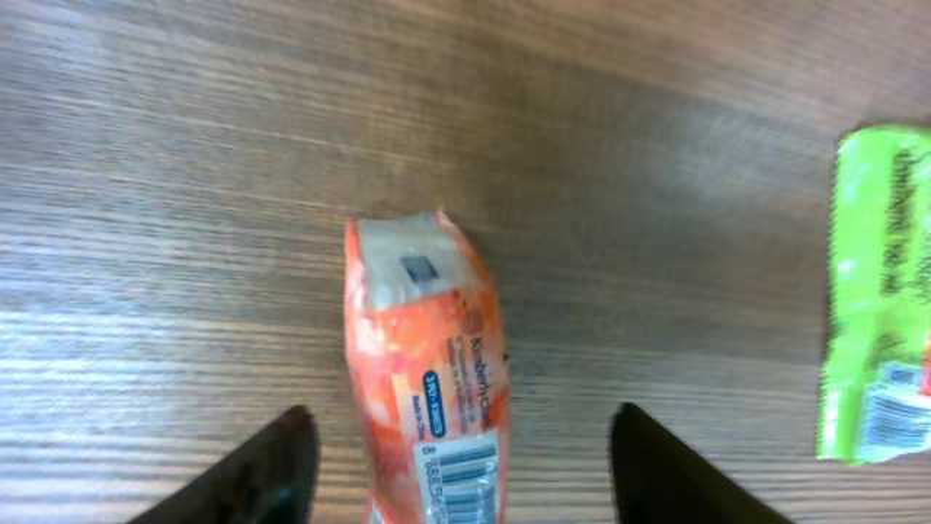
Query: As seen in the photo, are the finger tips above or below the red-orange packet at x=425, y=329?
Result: below
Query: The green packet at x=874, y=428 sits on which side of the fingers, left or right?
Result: right
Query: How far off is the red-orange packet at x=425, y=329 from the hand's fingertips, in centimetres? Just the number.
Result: 2.3
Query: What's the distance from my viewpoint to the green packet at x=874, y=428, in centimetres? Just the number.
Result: 18.4
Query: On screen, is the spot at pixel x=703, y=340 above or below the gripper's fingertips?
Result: above
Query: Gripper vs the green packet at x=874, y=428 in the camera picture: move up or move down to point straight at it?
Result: down
